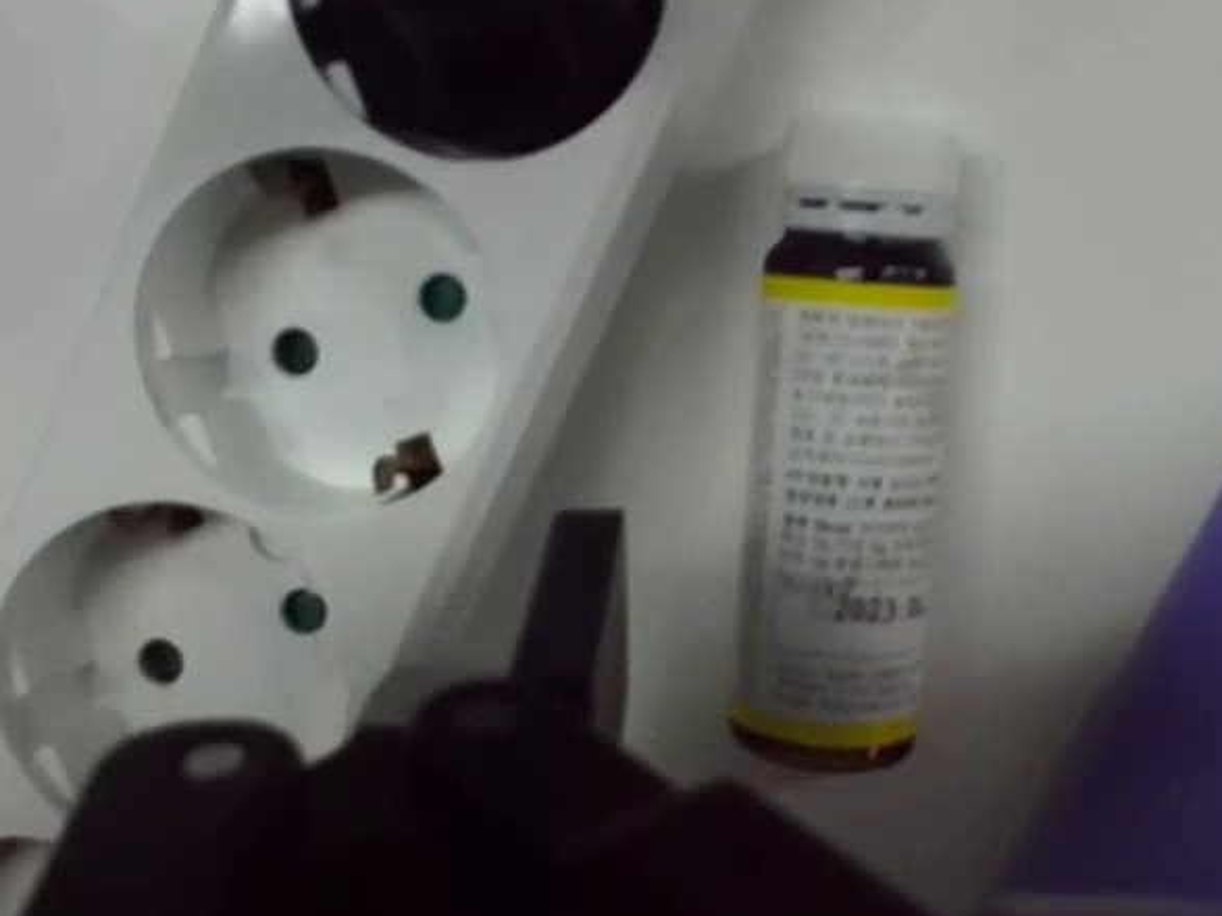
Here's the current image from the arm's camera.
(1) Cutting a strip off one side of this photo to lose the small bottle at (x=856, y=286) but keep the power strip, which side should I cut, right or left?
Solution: Right
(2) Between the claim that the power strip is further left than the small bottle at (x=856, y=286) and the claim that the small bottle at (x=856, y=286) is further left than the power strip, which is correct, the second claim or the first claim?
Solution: The first claim
